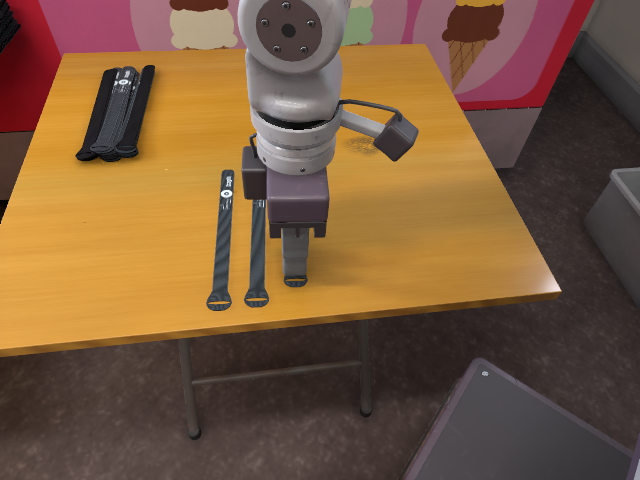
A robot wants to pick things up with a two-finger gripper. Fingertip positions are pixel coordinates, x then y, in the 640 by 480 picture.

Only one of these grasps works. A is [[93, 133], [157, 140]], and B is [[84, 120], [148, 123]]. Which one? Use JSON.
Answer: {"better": "B", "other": "finger_hits_object"}

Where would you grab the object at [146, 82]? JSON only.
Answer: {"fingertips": [[84, 117], [152, 110]]}

